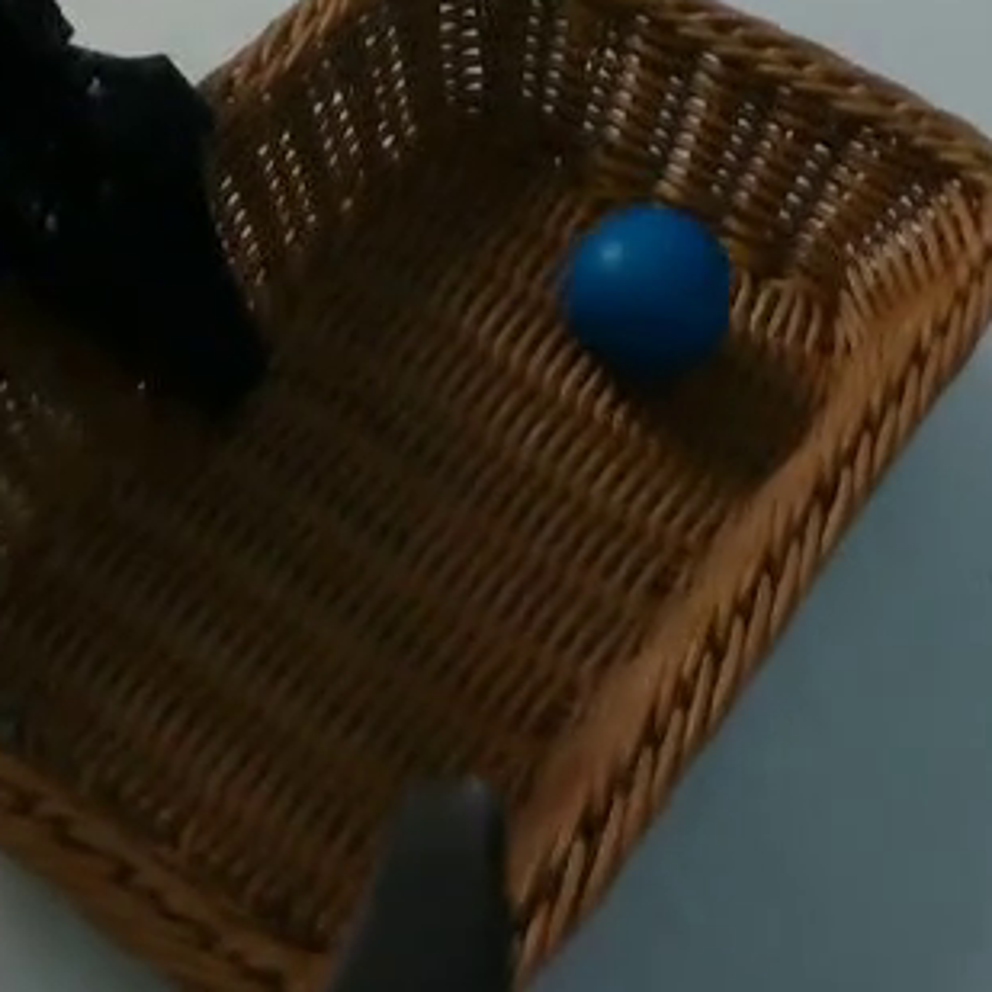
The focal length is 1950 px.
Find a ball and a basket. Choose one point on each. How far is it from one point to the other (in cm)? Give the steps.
Ball: pixel (650, 280), depth ≈ 50.4 cm
Basket: pixel (948, 255), depth ≈ 49.9 cm
Gap in the image plane ≈ 7.5 cm
Depth gap = 50.4 - 49.9 = 0.5 cm
Total distance = √(gap in the image plane² + depth gap²) = √(7.5² + 0.5²) = 7.5 cm
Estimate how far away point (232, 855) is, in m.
0.445
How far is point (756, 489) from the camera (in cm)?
50.5
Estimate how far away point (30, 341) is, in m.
0.473
